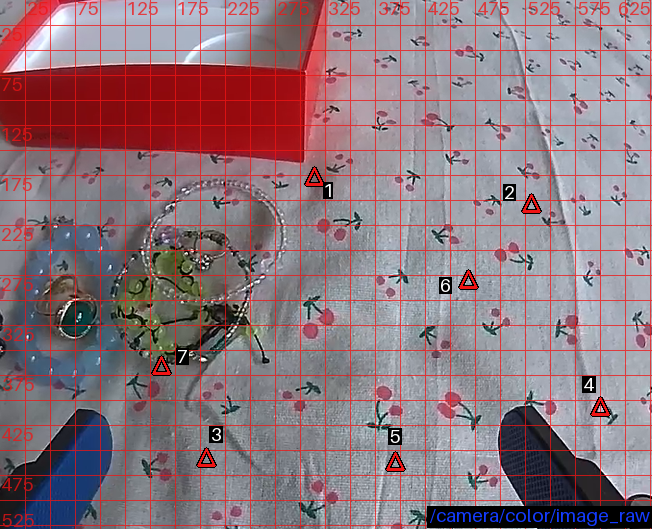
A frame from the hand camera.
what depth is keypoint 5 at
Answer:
0.150 meters.
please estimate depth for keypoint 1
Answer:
0.215 meters.
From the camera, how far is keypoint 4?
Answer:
0.164 meters.
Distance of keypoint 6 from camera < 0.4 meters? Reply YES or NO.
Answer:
YES.
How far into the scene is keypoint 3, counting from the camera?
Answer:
0.149 meters.
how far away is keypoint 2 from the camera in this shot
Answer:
0.213 meters.
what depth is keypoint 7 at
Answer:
0.168 meters.
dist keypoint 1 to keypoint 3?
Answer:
0.133 meters.
